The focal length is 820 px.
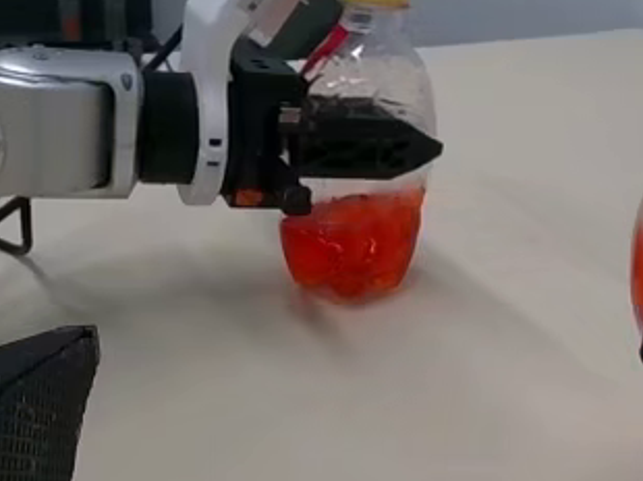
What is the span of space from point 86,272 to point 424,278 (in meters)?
0.176

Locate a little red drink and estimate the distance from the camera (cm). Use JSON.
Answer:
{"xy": [349, 239], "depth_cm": 38.8}

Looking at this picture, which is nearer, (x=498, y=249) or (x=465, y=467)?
(x=465, y=467)

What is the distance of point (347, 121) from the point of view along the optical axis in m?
0.352

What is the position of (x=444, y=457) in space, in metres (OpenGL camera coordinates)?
(0.049, -0.085, -0.322)

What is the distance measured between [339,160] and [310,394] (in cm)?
10.3

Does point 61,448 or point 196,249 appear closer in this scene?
point 61,448

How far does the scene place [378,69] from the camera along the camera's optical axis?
14.26 inches

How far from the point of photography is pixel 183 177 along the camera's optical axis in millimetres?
347

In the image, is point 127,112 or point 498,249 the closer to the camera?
point 127,112

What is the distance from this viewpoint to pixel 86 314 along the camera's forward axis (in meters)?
0.390

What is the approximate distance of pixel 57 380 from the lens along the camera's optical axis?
0.087 meters

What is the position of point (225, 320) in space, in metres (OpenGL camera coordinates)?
(-0.047, -0.039, -0.395)

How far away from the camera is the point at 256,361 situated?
1.219 ft

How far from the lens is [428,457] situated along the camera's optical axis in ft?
1.055

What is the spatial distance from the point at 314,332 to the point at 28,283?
0.147m

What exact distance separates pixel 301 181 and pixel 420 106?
0.204 feet

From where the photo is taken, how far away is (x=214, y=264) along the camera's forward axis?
432 mm
